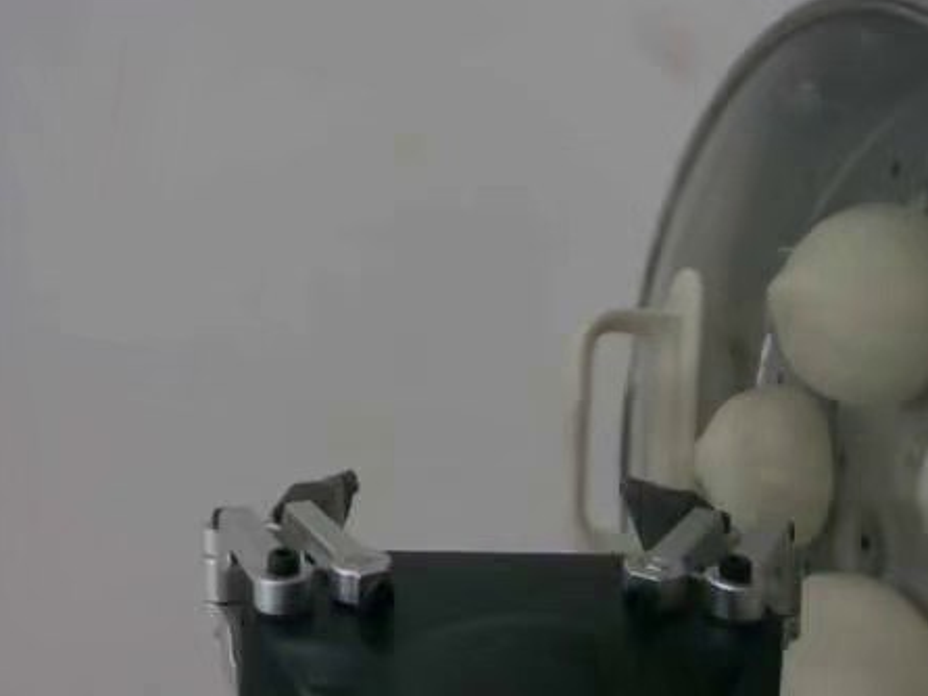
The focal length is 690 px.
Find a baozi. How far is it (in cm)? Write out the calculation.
Location: (868, 305)
Edge pixels: (864, 205), (864, 407)
Size in the image = 407 - 205 = 202 px
Actual size ≈ 7.5 cm
Distance = focal length × actual size / size in the image = 690 × 7.5 / 202 = 25.6 cm
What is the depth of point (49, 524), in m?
0.543
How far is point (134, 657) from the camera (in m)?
0.532
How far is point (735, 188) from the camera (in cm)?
30.8
